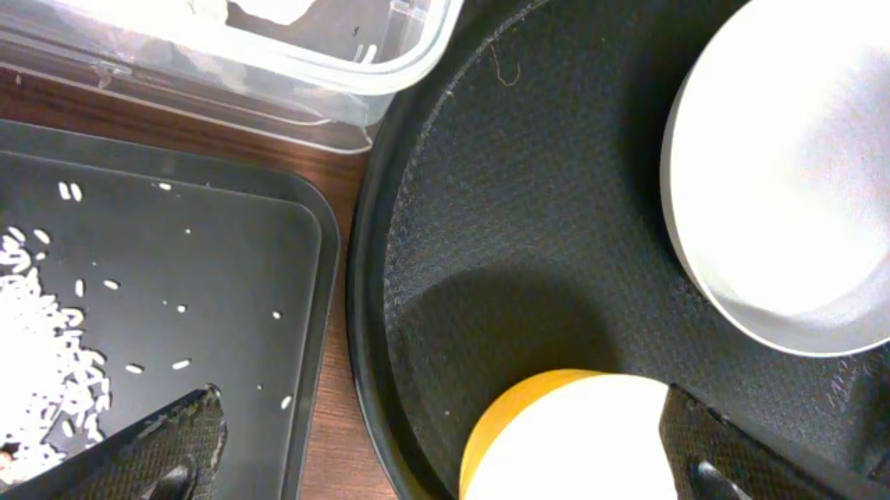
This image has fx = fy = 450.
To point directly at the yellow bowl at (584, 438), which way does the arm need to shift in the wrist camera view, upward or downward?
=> down
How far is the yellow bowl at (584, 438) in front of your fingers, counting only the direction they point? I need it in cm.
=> 5.2
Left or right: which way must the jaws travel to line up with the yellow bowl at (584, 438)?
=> right
